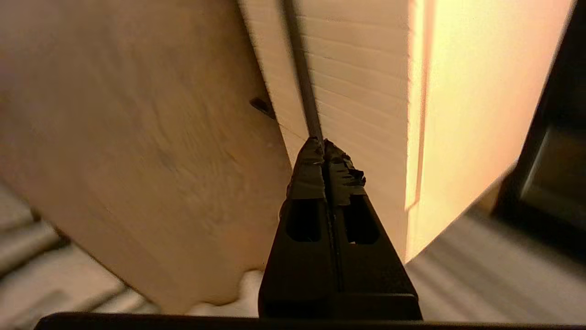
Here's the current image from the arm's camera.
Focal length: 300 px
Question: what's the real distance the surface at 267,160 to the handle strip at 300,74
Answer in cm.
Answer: around 40.5 cm

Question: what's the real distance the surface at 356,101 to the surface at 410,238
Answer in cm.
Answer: around 20.5 cm

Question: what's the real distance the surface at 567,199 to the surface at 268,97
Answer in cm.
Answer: around 73.1 cm

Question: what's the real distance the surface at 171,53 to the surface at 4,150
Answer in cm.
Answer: around 29.7 cm

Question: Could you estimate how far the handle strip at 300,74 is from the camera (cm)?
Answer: around 38.2 cm

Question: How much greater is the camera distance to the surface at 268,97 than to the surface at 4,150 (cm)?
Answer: around 22.7 cm

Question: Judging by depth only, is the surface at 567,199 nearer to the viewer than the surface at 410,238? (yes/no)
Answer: no

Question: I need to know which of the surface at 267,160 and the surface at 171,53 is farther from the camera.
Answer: the surface at 267,160

